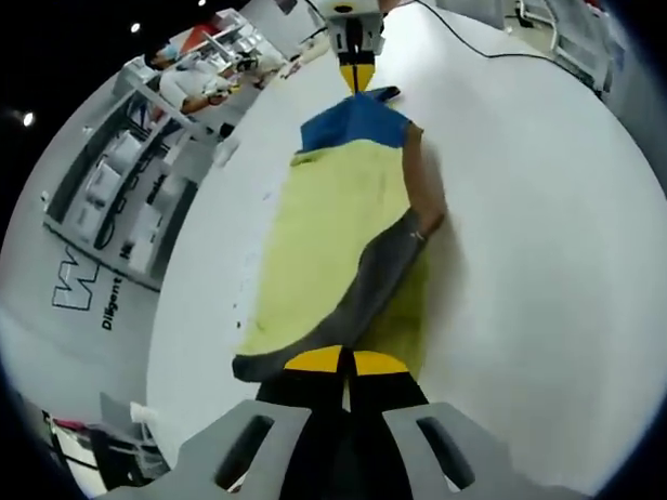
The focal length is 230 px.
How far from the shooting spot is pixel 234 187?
0.541 metres

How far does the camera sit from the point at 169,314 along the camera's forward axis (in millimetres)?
504

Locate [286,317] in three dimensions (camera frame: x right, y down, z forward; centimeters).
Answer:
(-5.1, 7.3, 23.7)

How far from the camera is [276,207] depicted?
1.195ft

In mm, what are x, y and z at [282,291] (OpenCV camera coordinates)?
(-60, 48, 261)

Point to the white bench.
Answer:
[553,236]

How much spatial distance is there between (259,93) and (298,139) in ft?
3.878

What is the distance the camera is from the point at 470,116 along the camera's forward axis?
21.7 centimetres

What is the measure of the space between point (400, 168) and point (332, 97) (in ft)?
1.265

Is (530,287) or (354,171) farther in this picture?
(354,171)

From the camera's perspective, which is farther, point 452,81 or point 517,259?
point 452,81

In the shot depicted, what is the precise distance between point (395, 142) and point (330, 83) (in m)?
0.473

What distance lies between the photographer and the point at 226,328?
313mm

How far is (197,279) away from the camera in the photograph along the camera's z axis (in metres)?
0.451

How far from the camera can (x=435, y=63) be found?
308 mm

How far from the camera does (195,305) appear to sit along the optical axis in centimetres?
41.1

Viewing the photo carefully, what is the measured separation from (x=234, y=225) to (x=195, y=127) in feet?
7.068

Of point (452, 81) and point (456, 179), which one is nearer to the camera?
point (456, 179)
